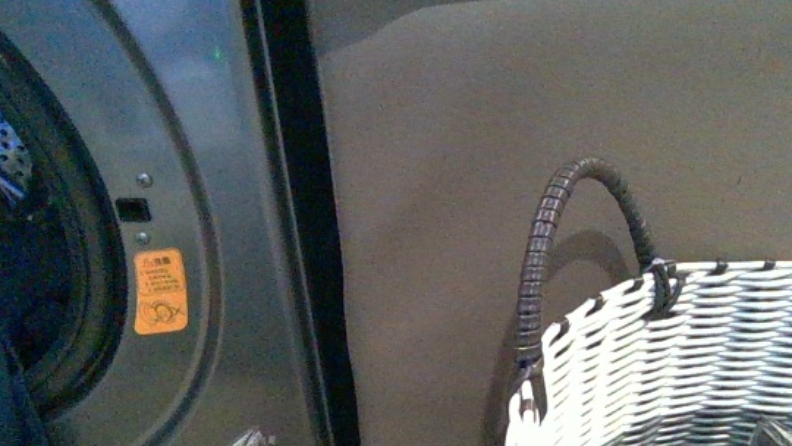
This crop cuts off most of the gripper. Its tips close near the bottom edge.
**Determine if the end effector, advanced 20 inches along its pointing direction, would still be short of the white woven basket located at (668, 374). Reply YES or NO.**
NO

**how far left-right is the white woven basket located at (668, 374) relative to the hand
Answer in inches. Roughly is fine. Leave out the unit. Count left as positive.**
-5

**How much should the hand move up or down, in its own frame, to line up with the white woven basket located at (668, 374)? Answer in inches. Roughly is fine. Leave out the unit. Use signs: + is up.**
-5

